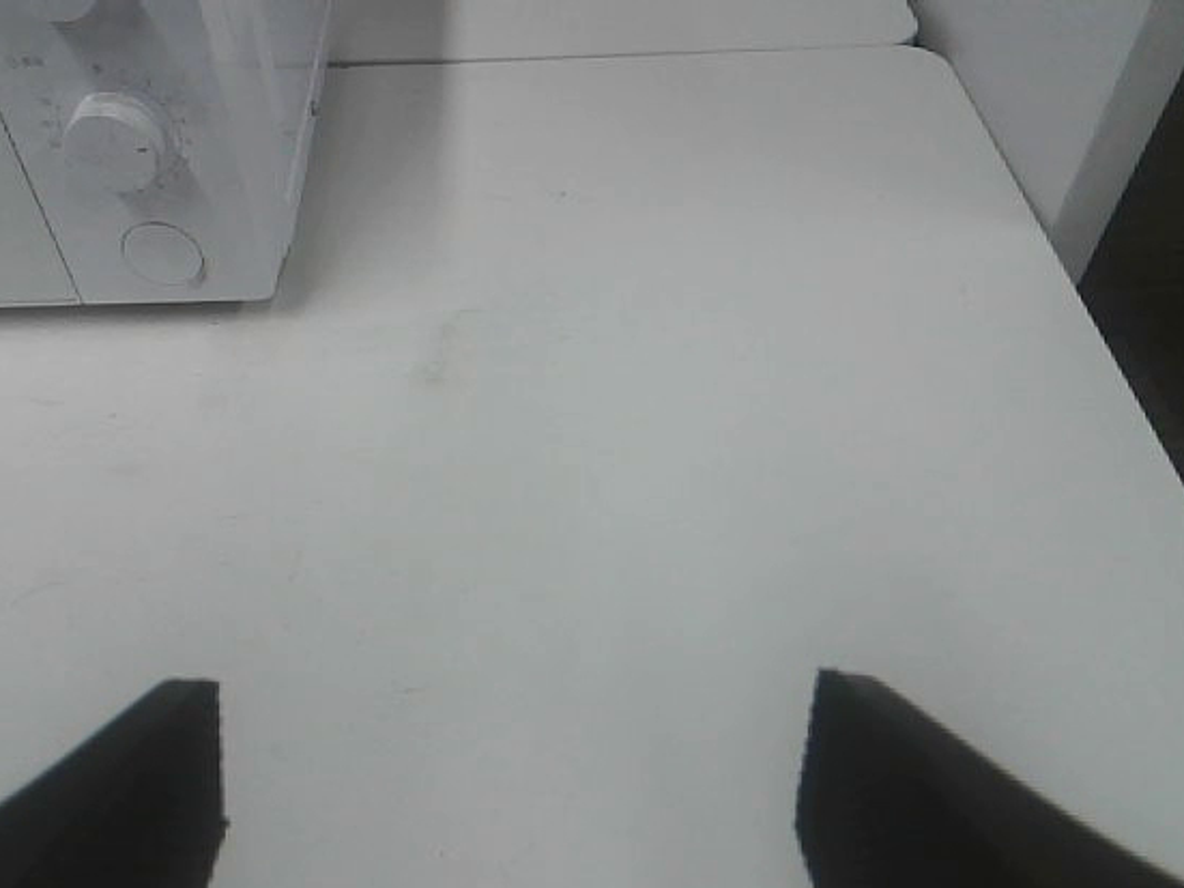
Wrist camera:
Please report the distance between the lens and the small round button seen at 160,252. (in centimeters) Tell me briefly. I'd estimate 49.3 cm.
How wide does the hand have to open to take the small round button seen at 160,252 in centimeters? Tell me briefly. I'd put it at 3.5 cm.
